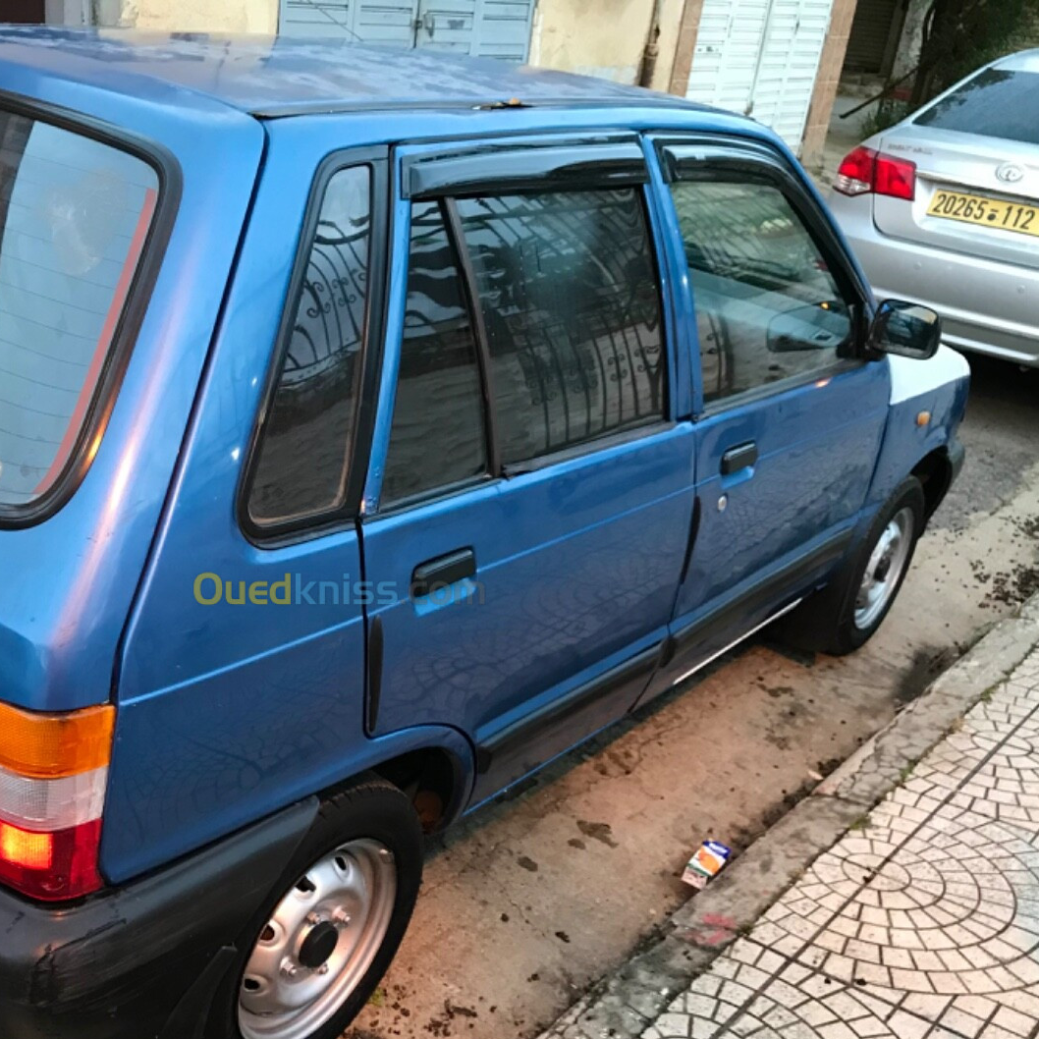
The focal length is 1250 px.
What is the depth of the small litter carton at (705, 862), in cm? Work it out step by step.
Edges: (722, 843), (687, 885)
Real size ~ 14.6 cm
Size in the image = sqrt((722 - 687)**2 + (885 - 843)**2) = 55 px
Depth = focal length * real size / size in the image = 1250 * 14.6 / 55 = 331.8 cm
